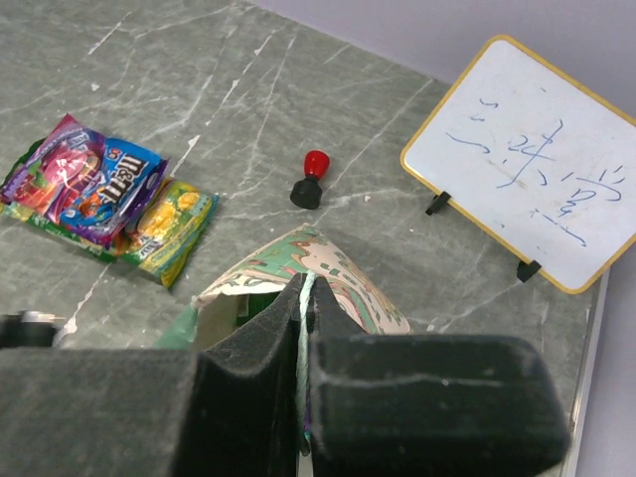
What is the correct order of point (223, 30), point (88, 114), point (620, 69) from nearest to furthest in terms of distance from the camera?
point (620, 69) → point (88, 114) → point (223, 30)

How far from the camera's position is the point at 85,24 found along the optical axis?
619 millimetres

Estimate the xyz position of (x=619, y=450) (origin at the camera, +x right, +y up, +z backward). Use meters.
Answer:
(0.343, -0.251, -0.452)

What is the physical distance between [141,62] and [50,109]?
0.489ft

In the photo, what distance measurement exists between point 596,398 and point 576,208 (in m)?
0.246

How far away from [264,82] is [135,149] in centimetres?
23.3

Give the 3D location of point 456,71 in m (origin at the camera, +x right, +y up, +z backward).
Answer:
(0.209, 0.263, -0.620)

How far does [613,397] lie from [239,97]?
65.2cm

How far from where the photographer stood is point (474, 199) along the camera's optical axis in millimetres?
524

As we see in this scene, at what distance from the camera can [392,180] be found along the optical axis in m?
0.569

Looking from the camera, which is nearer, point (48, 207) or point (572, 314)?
point (48, 207)

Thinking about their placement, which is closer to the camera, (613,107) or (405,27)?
(613,107)

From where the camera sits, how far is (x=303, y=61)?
632 millimetres

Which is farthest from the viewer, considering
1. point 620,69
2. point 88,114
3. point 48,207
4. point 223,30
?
point 223,30

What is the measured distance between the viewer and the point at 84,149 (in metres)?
0.482

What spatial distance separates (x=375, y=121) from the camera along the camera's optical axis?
1.977 feet

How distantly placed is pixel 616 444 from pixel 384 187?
42.3 cm

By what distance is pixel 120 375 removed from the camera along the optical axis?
0.038 m

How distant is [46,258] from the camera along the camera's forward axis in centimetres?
48.5

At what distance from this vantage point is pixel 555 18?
487 millimetres

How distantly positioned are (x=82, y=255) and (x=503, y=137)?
56.2cm

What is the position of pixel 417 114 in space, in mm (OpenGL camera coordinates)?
(146, 191, -615)

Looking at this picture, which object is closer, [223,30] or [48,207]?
[48,207]
